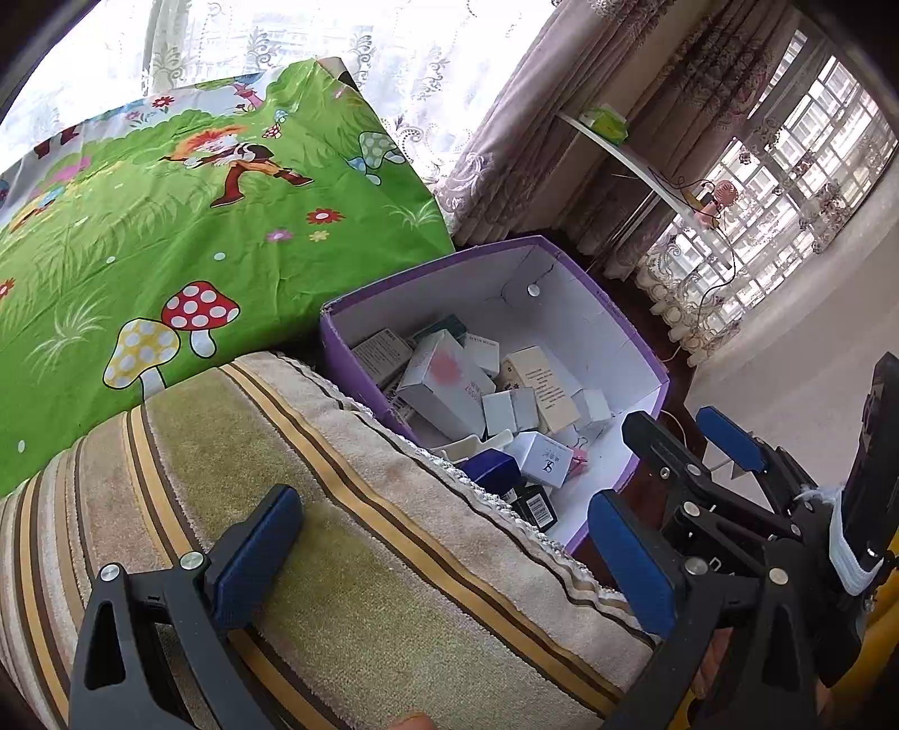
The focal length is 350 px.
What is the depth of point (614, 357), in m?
0.394
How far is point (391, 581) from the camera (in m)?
0.088
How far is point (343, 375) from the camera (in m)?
0.228
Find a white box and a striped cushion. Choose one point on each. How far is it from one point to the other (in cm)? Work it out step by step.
White box: at (444, 386), depth ≈ 29.6 cm
Striped cushion: at (413, 594), depth ≈ 8.6 cm
Gap in the image plane ≈ 6.1 cm
Depth gap = 29.6 - 8.6 = 21.0 cm
Distance = sqrt(gap in the image plane^2 + depth gap^2) = sqrt(6.1^2 + 21.0^2) = 21.9 cm
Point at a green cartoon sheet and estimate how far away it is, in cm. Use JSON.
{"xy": [185, 229], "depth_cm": 22.5}
